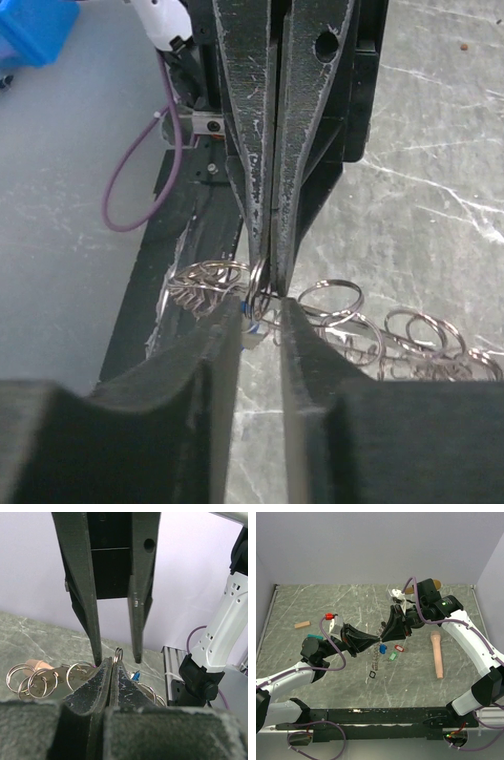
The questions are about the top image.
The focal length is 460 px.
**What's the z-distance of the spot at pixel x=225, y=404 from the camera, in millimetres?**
Depth: 101 millimetres.

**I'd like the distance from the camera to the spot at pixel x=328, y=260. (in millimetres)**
Around 471 millimetres.

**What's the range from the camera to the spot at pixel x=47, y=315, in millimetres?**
Close to 553 millimetres.

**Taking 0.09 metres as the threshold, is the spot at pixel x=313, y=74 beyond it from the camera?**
yep

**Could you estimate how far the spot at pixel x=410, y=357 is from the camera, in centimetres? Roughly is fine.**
Roughly 41 centimetres from the viewpoint.

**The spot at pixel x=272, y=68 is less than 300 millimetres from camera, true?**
yep

